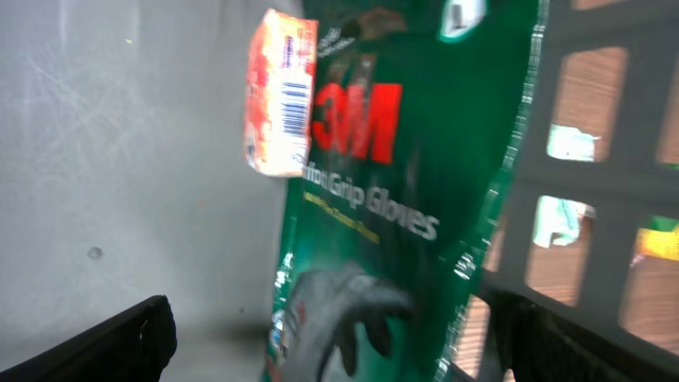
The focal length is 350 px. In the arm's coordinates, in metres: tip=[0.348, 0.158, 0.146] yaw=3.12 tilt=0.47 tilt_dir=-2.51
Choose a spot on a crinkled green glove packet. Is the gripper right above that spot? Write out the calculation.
Crinkled green glove packet: pixel (428, 63)
Spot straight below the gripper: (260, 211)
Gap right in the image ~ 0.035 m
Gap up in the image ~ 0.071 m
Image right, in the arm's axes = (cos(yaw), sin(yaw)) = (cos(3.12), sin(3.12)) = (-1.000, 0.022)
Image up, in the arm's axes = (-sin(yaw), cos(yaw)) = (-0.022, -1.000)
Move = gap right * image right + gap up * image up = 0.035 * (-1.000, 0.022) + 0.071 * (-0.022, -1.000) = (-0.037, -0.070) m
Goal = tip + move = (0.348, 0.158) + (-0.037, -0.070) = (0.311, 0.088) m
Length of the move = sqrt((-0.037)**2 + (-0.070)**2) = 0.079 m
Lined up (within 0.02 m)? 0.079 >= 0.02, so no
